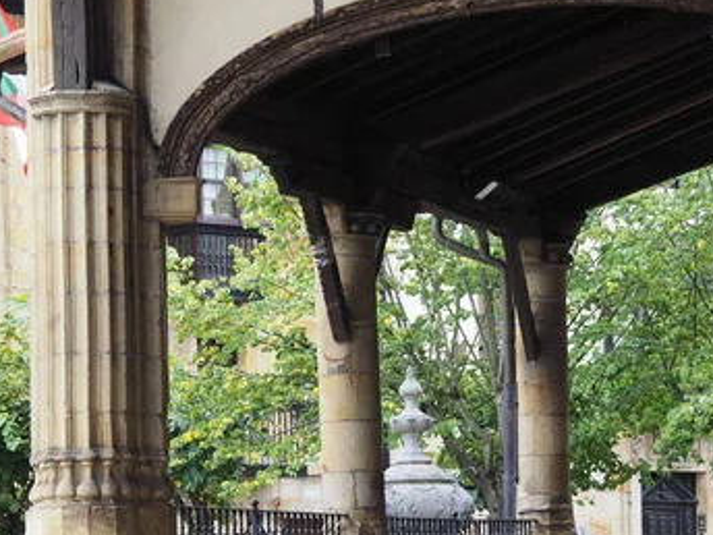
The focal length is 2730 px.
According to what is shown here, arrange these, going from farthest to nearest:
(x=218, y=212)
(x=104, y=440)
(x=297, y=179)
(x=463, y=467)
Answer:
(x=218, y=212) → (x=463, y=467) → (x=297, y=179) → (x=104, y=440)

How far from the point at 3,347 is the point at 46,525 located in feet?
37.1

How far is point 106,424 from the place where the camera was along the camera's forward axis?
1541cm

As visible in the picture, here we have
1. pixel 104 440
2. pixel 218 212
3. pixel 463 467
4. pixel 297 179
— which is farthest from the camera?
pixel 218 212

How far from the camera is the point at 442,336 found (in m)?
32.2

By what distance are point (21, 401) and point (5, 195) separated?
9819mm

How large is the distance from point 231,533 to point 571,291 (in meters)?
15.8

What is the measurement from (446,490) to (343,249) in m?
3.84

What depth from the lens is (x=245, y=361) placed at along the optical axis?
128ft

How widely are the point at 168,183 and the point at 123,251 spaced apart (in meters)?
0.52

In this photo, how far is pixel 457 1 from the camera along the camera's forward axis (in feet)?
51.6

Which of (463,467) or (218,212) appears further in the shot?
(218,212)

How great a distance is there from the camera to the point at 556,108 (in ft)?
70.4

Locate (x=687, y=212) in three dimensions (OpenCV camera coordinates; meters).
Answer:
(3.90, -0.65, 32.13)

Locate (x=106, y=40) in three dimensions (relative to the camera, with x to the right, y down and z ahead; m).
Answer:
(-1.44, -1.31, 15.84)

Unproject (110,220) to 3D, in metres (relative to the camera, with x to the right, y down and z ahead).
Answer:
(-1.39, -0.26, 15.52)

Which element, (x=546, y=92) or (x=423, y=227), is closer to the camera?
(x=546, y=92)

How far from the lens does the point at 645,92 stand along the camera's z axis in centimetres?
2188

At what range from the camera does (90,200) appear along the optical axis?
1548cm

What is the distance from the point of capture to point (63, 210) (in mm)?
15447

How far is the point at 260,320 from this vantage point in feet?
106

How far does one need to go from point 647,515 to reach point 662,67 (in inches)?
896

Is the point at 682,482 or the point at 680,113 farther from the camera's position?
the point at 682,482
